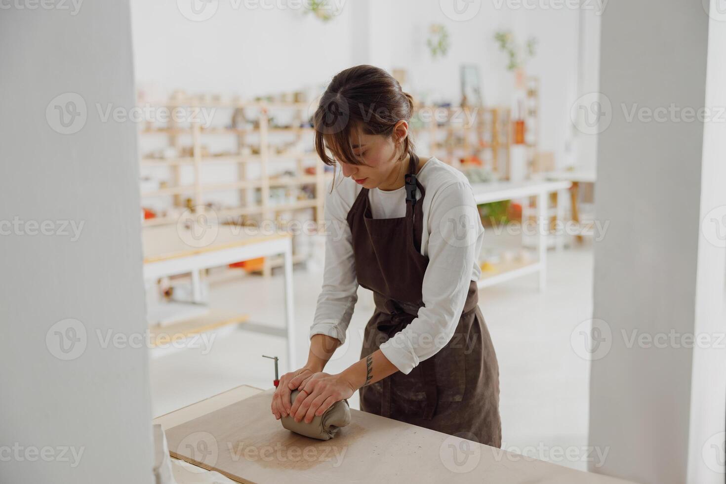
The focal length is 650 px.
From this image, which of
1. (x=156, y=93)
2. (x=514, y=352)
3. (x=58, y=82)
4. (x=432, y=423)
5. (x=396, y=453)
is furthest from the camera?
(x=156, y=93)

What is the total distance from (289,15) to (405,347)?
655 centimetres

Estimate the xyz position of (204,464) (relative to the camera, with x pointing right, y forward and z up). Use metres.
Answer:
(-0.32, 1.31, -0.45)

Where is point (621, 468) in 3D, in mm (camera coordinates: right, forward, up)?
(732, 1832, -643)

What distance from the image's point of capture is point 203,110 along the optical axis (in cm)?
646

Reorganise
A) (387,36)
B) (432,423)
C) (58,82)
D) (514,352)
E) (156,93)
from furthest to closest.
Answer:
(387,36)
(156,93)
(514,352)
(432,423)
(58,82)

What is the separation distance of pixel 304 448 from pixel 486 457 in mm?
374

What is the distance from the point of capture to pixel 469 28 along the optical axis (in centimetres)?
987

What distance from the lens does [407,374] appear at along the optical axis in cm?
160

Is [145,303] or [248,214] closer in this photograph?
[145,303]

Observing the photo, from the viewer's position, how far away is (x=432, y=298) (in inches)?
56.1

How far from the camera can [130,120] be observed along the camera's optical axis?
83 centimetres

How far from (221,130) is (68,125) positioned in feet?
19.5

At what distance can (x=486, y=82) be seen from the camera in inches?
407

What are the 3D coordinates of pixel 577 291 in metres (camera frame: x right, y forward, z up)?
(1.97, 5.94, -0.46)

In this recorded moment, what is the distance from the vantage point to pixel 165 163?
609cm

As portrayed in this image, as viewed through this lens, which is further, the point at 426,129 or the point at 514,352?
the point at 426,129

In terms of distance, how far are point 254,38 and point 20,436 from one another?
6712 mm

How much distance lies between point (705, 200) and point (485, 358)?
0.68 metres

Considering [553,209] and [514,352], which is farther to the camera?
[553,209]

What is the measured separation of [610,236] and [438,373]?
0.61 metres

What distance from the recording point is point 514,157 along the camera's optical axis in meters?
5.97

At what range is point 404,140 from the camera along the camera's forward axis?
5.01 ft
